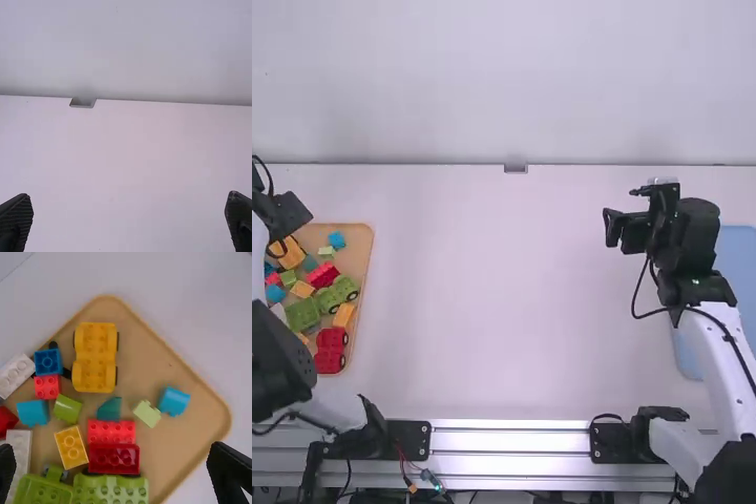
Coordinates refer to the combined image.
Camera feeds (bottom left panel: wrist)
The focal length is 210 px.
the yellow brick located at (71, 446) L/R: left
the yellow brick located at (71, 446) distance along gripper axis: 128 millimeters
